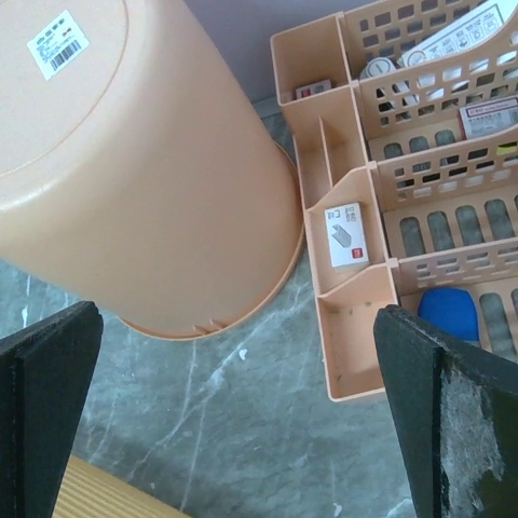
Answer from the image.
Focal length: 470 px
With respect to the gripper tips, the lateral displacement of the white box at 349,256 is 8 centimeters right.
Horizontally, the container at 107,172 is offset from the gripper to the left.
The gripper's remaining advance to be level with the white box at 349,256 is 17 centimeters.
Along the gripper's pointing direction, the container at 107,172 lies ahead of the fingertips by 11 centimeters.
